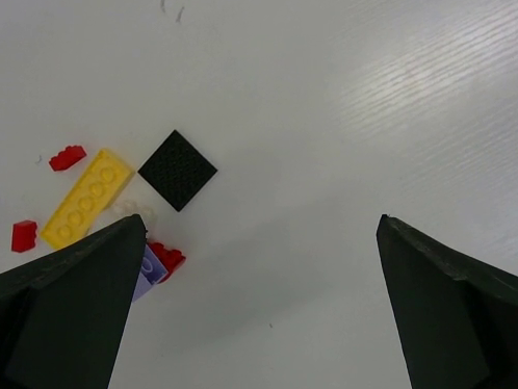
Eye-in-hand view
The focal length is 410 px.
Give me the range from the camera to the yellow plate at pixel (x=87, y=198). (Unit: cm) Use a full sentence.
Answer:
The distance from the camera to the yellow plate at pixel (x=87, y=198) is 33.4 cm.
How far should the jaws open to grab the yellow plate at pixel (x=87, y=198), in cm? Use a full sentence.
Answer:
Measured across, the yellow plate at pixel (x=87, y=198) comes to 3.2 cm.
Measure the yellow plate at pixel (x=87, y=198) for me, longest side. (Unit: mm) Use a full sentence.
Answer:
From one end to the other, the yellow plate at pixel (x=87, y=198) is roughly 97 mm.
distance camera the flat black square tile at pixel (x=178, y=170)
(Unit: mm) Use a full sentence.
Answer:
The flat black square tile at pixel (x=178, y=170) sits 329 mm from the camera.
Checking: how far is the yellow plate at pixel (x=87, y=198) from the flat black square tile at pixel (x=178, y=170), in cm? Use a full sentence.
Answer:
The 3D distance between the yellow plate at pixel (x=87, y=198) and the flat black square tile at pixel (x=178, y=170) comes to 8.0 cm.
